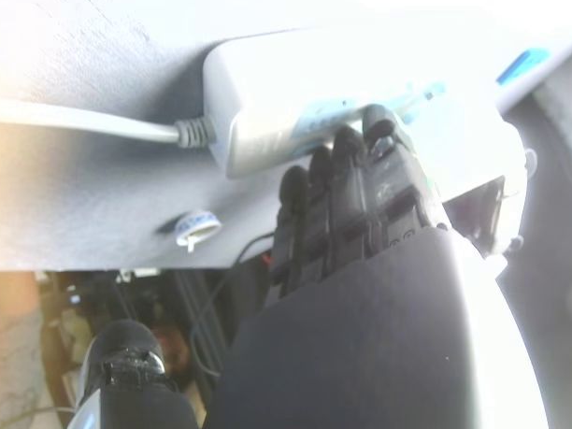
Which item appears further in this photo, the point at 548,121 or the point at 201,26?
the point at 548,121

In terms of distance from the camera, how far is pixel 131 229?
0.851 feet

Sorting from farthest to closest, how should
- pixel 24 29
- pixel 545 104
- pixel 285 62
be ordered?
pixel 545 104, pixel 285 62, pixel 24 29

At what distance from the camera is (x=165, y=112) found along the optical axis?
149 millimetres

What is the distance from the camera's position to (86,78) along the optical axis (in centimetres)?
11.5

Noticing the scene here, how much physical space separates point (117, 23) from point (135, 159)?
82 mm

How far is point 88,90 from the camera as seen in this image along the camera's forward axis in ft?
0.39

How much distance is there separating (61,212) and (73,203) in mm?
11

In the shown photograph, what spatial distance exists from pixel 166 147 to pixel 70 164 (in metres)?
0.04

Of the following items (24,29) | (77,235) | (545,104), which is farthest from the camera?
(545,104)

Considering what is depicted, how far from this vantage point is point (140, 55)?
0.12 metres

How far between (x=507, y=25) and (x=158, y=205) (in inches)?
11.88

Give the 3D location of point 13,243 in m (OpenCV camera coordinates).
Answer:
(-0.165, 0.018, 0.193)

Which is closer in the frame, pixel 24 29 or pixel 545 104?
pixel 24 29

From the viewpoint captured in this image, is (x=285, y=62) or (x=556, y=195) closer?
(x=285, y=62)

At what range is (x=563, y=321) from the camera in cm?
53.9

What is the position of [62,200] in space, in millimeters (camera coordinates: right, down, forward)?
(-123, -8, 177)

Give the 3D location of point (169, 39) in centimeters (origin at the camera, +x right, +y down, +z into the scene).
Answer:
(-4.2, -6.3, 11.6)

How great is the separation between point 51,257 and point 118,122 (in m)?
0.18

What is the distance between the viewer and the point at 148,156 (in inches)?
6.95

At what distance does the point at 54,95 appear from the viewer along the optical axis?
115 millimetres

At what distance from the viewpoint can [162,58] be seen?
0.12m

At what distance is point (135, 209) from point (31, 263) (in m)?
0.09
